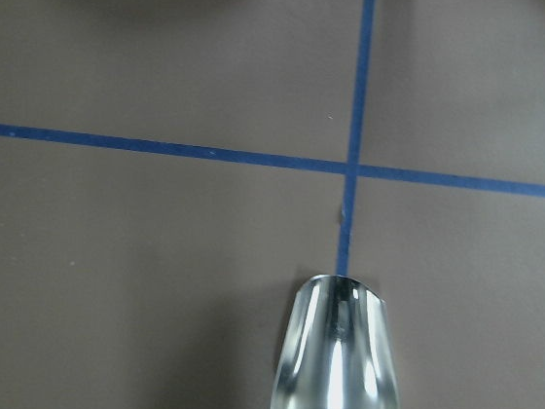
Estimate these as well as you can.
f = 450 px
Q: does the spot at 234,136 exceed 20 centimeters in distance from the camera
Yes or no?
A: Yes.
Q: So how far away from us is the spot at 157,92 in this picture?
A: 37.8 centimeters.
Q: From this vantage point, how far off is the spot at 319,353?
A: 35.2 centimeters.
